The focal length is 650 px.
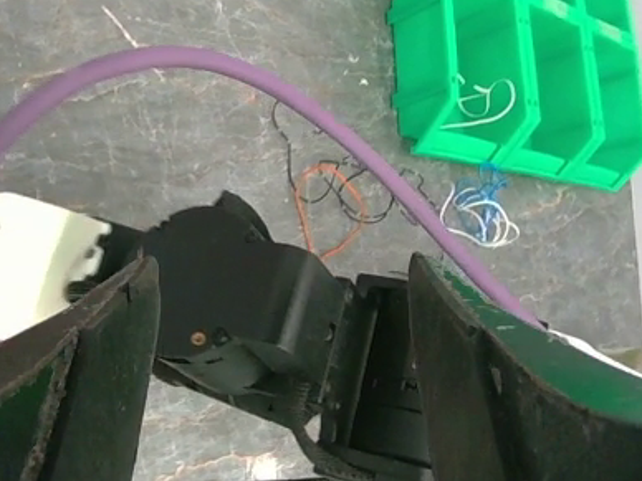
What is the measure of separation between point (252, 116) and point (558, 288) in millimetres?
438

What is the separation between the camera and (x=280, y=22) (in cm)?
55.9

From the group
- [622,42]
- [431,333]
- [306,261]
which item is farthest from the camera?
[622,42]

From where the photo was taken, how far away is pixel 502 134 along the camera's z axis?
657 millimetres

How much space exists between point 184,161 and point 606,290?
23.24 inches

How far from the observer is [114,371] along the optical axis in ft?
0.376

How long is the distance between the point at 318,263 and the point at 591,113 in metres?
0.593

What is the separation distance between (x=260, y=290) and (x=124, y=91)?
0.303m

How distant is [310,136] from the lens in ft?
1.851

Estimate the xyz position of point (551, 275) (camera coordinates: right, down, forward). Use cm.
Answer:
(26.5, 3.9, 76.4)

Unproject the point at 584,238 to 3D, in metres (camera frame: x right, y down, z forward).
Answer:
(0.326, -0.003, 0.819)

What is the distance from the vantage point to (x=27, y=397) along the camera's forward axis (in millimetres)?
78

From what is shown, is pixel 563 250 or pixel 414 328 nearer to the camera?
pixel 414 328

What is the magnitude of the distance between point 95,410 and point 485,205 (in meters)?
0.638

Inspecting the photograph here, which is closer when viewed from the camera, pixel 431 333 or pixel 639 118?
pixel 431 333

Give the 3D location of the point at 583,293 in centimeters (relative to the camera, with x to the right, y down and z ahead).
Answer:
(31.5, 6.3, 79.9)

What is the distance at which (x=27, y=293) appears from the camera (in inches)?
9.54

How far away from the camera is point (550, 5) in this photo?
27.27 inches

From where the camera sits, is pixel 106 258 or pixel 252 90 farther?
pixel 252 90

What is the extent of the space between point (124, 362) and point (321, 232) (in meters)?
0.439

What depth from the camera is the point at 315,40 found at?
58.2 cm

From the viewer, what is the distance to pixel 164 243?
0.763 ft

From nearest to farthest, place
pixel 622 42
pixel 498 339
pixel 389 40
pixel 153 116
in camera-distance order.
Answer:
1. pixel 498 339
2. pixel 153 116
3. pixel 389 40
4. pixel 622 42
